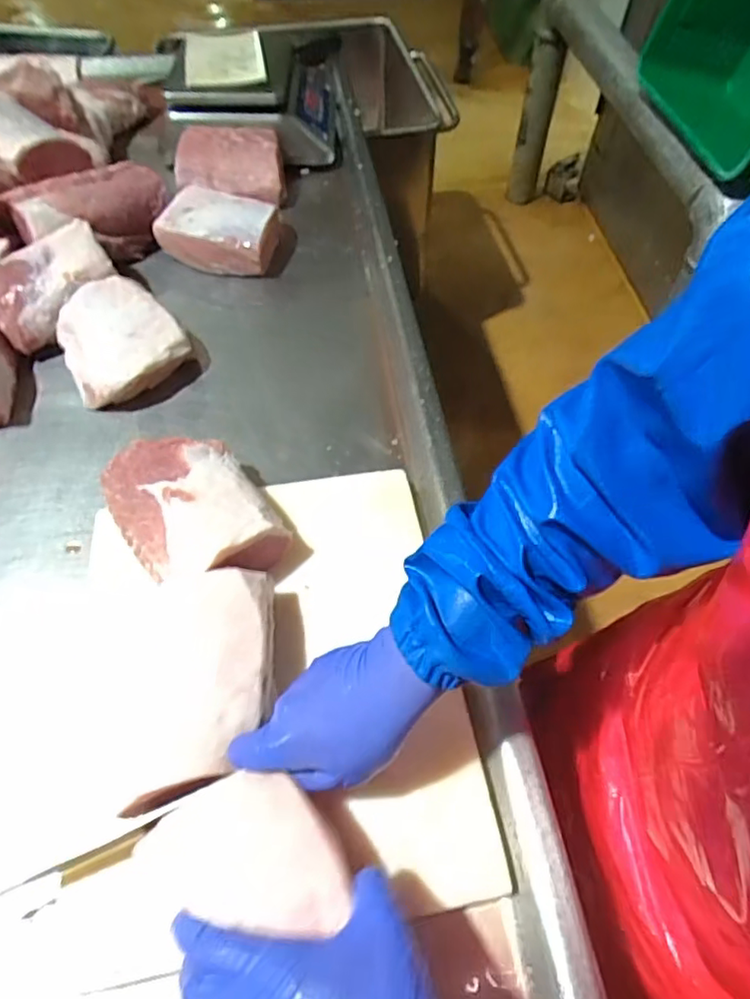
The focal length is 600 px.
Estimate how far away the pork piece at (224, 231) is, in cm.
84.0
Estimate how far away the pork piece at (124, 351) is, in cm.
70.0
